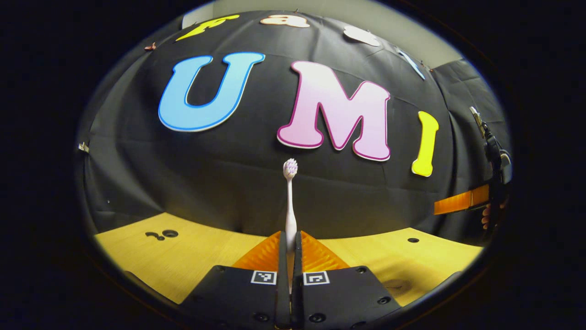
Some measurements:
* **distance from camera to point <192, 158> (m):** 0.33
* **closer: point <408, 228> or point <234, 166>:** point <234, 166>
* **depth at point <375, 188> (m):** 0.41
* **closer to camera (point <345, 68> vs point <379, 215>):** point <345, 68>
